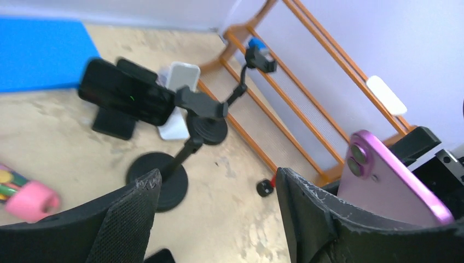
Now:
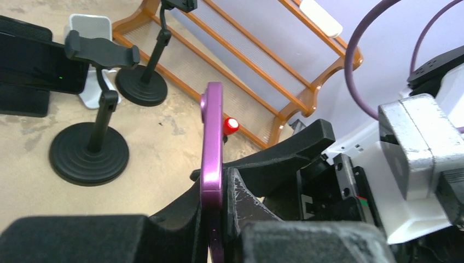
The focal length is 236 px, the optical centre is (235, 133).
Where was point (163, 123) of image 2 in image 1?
[219, 163]
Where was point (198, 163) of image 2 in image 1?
[243, 209]
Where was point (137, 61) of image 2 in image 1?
[224, 115]
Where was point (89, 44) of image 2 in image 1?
[193, 97]
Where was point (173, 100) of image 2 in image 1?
[230, 143]
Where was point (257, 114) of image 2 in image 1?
[302, 170]
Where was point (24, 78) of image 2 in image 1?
[126, 108]
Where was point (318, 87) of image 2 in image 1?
hidden
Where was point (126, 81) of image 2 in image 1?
[196, 120]
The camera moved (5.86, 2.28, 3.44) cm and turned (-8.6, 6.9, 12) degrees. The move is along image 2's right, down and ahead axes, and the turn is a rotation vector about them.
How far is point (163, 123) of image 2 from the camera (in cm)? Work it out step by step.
In image 1: (219, 163)
Lens distortion: small
With the camera's turn undone = (219, 163) rotated by (8.6, -6.9, -12) degrees = (193, 133)
Shift in x = 193 - 163 = 30 px
Pixels from centre = 193 - 235 = -42 px
Depth = (focal length * move right - pixels from centre * move ahead) / shift = (236 * 5.86 - (-42) * 3.44) / 30 = (1382.96 - (-144.48)) / 30 = 1527.44 / 30 = 50.9 cm
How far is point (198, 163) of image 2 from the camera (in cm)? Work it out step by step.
In image 1: (243, 209)
Lens distortion: small
With the camera's turn undone = (243, 209) rotated by (8.6, -6.9, -12) degrees = (226, 171)
Shift in x = 226 - 198 = 28 px
Pixels from centre = 226 - 235 = -9 px
Depth = (focal length * move right - pixels from centre * move ahead) / shift = (236 * 5.86 - (-9) * 3.44) / 28 = (1382.96 - (-30.96)) / 28 = 1413.92 / 28 = 50.5 cm
